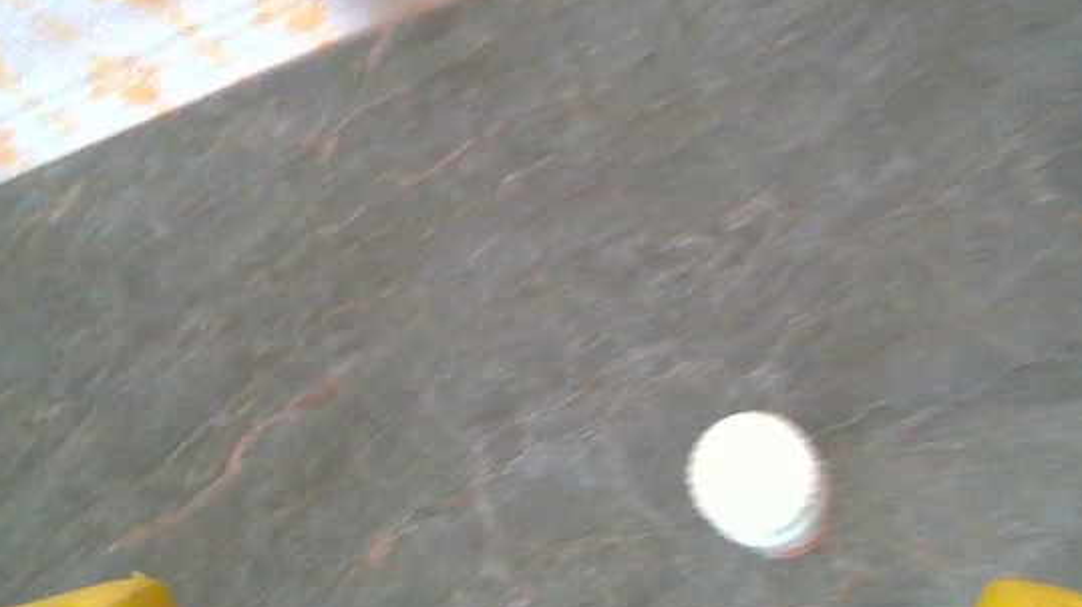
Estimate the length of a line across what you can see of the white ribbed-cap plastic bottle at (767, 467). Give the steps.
Real size ≈ 4.3 cm
Opposite edges: (737, 541), (787, 420)
Apparent size = √((787 − 737)² + (541 − 420)²) = 131 px
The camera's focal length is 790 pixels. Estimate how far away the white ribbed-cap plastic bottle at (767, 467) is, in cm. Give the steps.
Depth = focal length × real size ÷ apparent size = 790 × 4.3 ÷ 131 = 25.9 cm
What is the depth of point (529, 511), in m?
0.37
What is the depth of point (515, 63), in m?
0.47
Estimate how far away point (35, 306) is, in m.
0.56
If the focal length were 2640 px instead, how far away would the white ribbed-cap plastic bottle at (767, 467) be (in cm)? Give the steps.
Depth = focal length × real size ÷ apparent size = 2640 × 4.3 ÷ 131 = 86.7 cm
